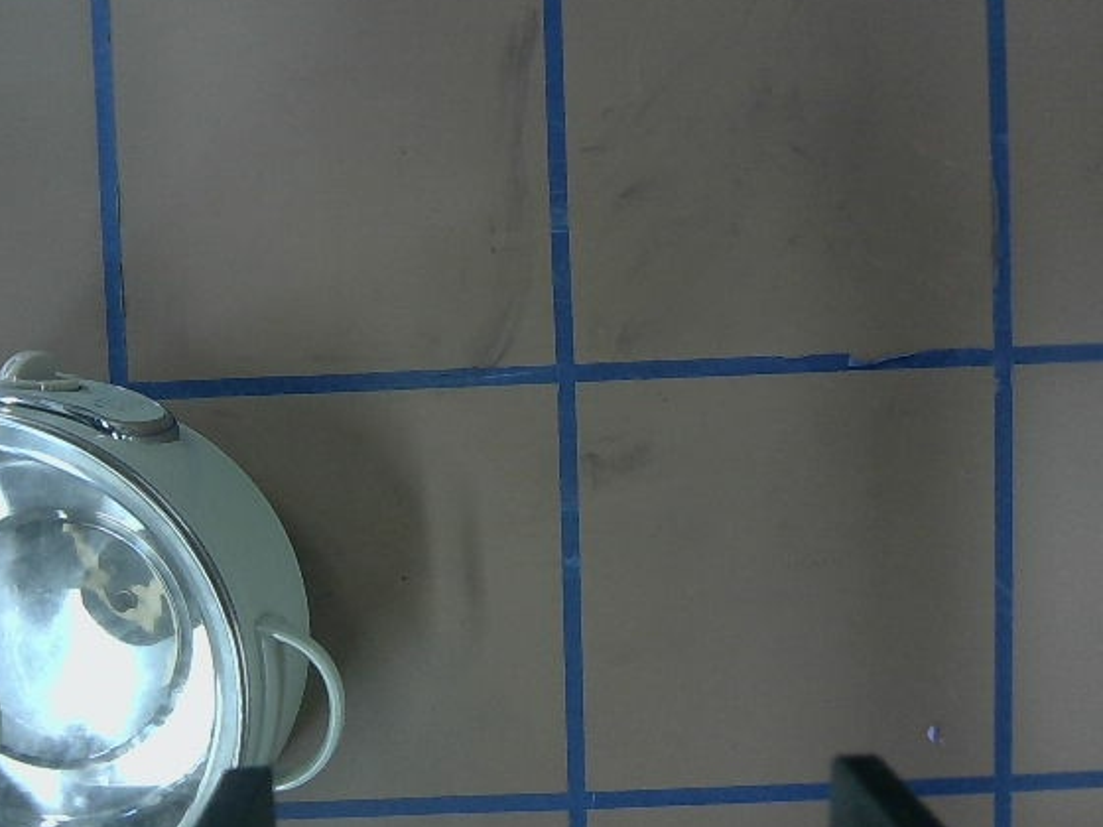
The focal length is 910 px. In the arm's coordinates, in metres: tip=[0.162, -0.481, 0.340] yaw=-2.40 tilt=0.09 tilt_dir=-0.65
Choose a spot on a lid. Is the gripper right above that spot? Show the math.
Lid: pixel (6, 542)
Going straight down, the gripper lands at: (512, 546)
Offset right in the picture ≈ -0.234 m
Offset up in the picture ≈ 0.014 m
Picture right, in the arm's axes = (cos(yaw), sin(yaw)) = (cos(-2.40), sin(-2.40)) = (-0.737, -0.675)
Picture up, in the arm's axes = (-sin(yaw), cos(yaw)) = (0.675, -0.737)
Move = offset right × picture right + offset up × picture up = -0.234 × (-0.737, -0.675) + 0.014 × (0.675, -0.737) = (0.182, 0.148) m
Target = tip + move = (0.162, -0.481) + (0.182, 0.148) = (0.344, -0.333) m
Length of the move = √(0.182² + 0.148²) = 0.235 m
Lined up (within 0.02 m)? 0.235 ≥ 0.02, so no
